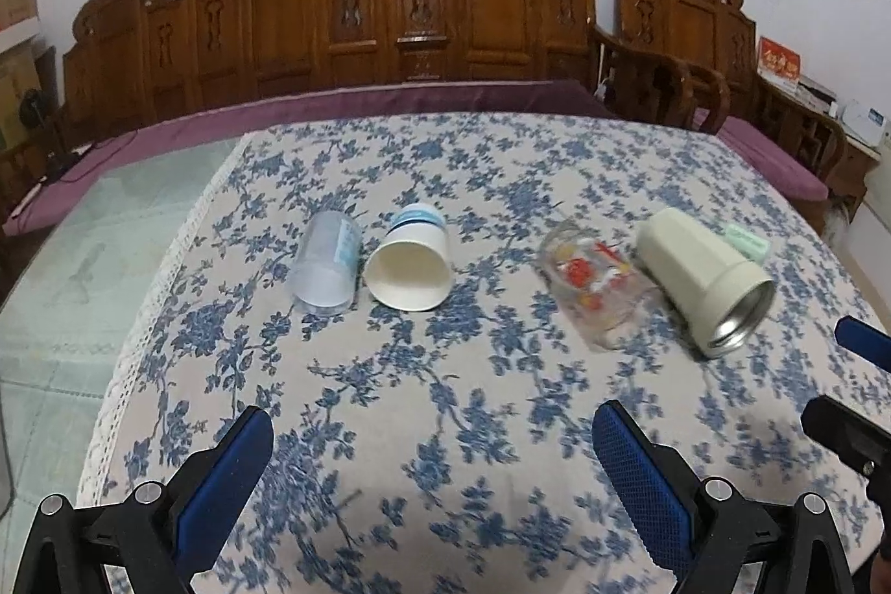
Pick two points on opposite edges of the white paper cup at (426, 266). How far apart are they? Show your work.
Actual span ≈ 6.5 cm
Opposite edges: (382, 240), (453, 282)
Span in pixels = √((453 - 382)² + (282 - 240)²) = 82 px
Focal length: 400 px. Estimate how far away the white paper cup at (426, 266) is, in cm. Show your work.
Distance = focal length × actual span / span in pixels = 400 × 6.5 / 82 = 31.7 cm
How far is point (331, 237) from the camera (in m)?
0.332
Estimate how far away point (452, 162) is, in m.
0.529
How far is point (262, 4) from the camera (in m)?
0.976
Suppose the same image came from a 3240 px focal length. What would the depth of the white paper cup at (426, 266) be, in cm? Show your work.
Distance = focal length × actual span / span in pixels = 3240 × 6.5 / 82 = 256.8 cm
